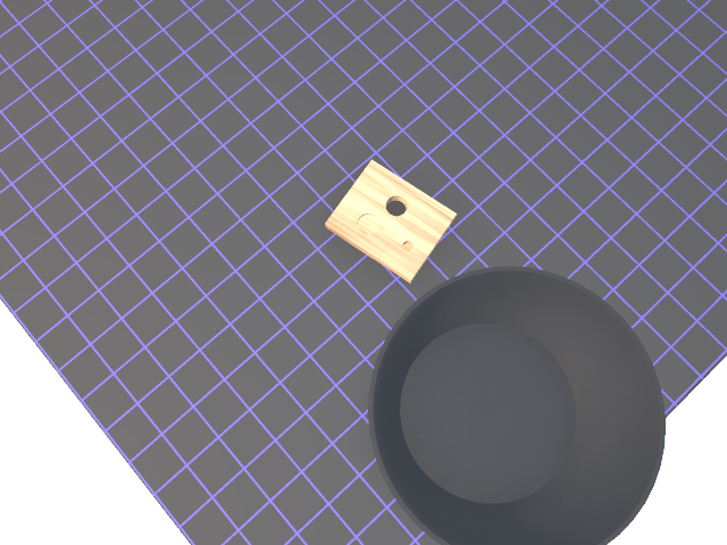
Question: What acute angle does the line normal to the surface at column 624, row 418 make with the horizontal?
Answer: 12°.

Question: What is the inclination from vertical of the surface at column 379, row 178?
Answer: 90°.

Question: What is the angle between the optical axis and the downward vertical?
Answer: 13°.

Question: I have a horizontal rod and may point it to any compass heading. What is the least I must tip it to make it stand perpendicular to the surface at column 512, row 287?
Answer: 9°.

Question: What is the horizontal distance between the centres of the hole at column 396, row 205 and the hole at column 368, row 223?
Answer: 3.1cm.

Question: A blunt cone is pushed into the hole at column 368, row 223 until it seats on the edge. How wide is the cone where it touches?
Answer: 2.0cm.

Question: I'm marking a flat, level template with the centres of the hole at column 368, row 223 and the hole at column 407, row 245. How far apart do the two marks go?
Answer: 4.1cm.

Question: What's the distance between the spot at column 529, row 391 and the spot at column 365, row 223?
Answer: 20.8cm.

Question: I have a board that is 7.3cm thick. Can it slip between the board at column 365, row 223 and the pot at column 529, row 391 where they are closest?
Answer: Nope.

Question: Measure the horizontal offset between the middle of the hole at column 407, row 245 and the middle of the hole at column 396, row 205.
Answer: 3.9cm.

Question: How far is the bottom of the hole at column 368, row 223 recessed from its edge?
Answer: 0.4cm.

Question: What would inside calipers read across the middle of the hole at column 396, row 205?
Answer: 2.0cm.

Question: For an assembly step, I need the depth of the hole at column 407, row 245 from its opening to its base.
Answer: 0.9cm.

